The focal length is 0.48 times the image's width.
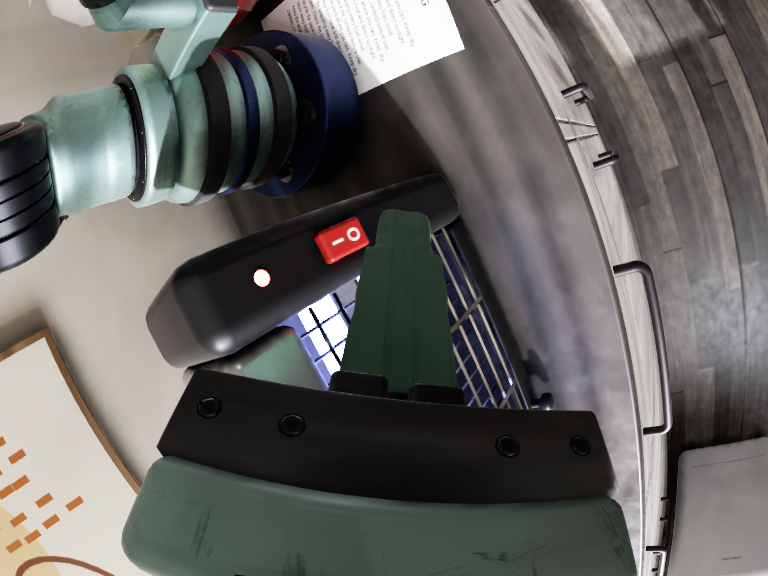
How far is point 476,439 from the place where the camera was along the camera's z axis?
0.190 feet

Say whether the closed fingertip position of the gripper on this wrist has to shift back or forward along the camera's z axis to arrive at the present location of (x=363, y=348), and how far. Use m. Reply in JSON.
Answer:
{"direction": "back", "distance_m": 0.078}

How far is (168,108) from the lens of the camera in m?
0.198

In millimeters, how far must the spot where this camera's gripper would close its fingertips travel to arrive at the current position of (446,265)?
104

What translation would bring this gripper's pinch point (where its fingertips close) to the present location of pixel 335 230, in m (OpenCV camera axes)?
(-0.033, -0.001, 0.012)

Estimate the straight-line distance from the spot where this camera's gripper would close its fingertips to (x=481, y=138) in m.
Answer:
0.149

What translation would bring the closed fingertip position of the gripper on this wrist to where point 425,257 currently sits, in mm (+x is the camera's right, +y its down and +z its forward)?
(6, 17, -39)

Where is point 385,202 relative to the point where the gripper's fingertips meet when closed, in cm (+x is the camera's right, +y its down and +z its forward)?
(-0.8, -2.5, 5.7)

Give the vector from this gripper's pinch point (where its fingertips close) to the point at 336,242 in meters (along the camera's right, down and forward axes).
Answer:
(-0.032, 0.006, 0.010)

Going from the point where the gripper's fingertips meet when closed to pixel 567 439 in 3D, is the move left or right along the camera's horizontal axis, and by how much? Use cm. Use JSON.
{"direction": "right", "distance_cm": 2.5}

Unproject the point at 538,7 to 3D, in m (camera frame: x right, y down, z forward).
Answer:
(0.481, -0.873, 0.839)

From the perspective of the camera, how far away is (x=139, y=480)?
342 millimetres

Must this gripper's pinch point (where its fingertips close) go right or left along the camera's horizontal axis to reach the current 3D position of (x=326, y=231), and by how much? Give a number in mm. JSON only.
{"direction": "left", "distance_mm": 37}

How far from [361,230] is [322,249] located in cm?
2.4

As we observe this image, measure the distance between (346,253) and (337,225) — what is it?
15 mm

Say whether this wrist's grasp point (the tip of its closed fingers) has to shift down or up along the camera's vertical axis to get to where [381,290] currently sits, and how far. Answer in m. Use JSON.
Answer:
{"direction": "down", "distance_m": 0.028}

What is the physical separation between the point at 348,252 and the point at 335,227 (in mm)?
14

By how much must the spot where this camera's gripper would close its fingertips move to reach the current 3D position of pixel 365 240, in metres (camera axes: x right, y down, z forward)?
(-0.018, 0.003, 0.021)

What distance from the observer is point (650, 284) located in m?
0.297

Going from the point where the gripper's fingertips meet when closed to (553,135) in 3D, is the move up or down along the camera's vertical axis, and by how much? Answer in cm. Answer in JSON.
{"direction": "up", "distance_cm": 8.3}
